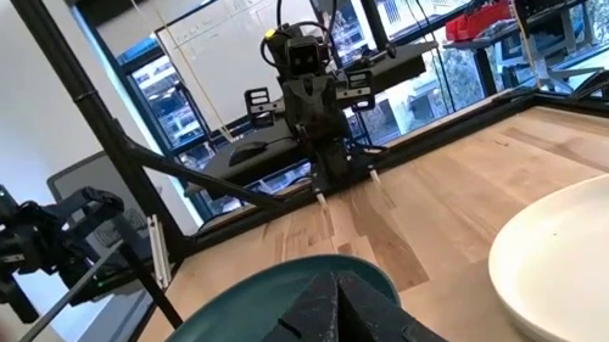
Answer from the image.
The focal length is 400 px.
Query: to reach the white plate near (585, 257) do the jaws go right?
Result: Yes
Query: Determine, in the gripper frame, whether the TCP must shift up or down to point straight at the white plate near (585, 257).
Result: Down
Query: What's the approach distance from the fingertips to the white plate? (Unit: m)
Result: 0.153 metres
